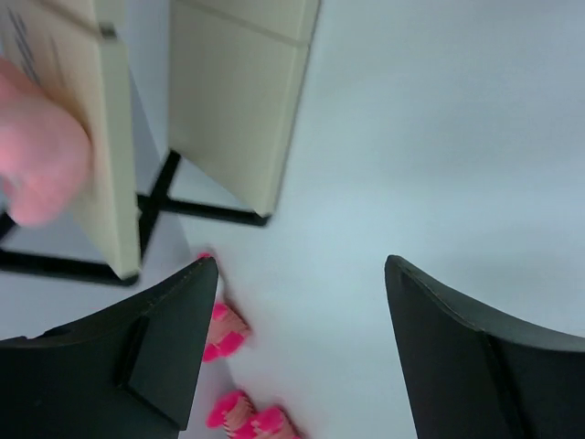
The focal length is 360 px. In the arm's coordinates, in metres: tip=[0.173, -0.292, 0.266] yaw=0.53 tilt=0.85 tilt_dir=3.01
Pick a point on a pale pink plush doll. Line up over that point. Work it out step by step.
Pale pink plush doll: pixel (46, 148)
Where the gripper would land: (487, 162)
Offset right in the image ~ -0.232 m
Offset up in the image ~ 0.026 m
Image right, in the arm's axes = (cos(yaw), sin(yaw)) = (cos(0.53), sin(0.53)) = (0.863, 0.506)
Image up, in the arm's axes = (-sin(yaw), cos(yaw)) = (-0.506, 0.863)
Move = offset right * image right + offset up * image up = -0.232 * (0.863, 0.506) + 0.026 * (-0.506, 0.863) = (-0.213, -0.095) m
New position = tip + move = (0.173, -0.292) + (-0.213, -0.095) = (-0.040, -0.387) m
Distance to move = sqrt((-0.213)**2 + (-0.095)**2) = 0.233 m
Lined up to begin with (within 0.02 m)? 0.233 >= 0.02, so no
